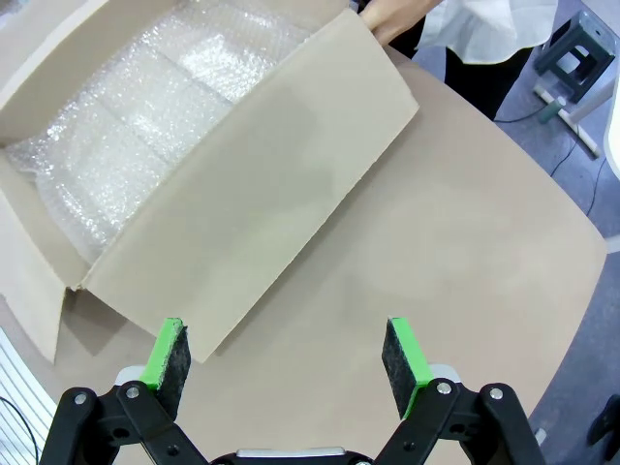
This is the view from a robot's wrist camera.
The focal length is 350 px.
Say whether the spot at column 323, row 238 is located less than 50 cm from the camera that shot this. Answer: yep
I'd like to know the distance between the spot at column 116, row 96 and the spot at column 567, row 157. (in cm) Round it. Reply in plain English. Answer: Around 184 cm.
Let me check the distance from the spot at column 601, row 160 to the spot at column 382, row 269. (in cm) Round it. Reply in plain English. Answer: That's roughly 189 cm.
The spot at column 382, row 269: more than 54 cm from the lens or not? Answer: nope
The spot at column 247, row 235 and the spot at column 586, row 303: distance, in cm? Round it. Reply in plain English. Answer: That's roughly 42 cm.
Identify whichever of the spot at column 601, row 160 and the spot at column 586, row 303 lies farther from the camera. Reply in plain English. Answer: I think the spot at column 601, row 160.
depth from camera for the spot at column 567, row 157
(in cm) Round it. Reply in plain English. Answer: 137 cm or so.
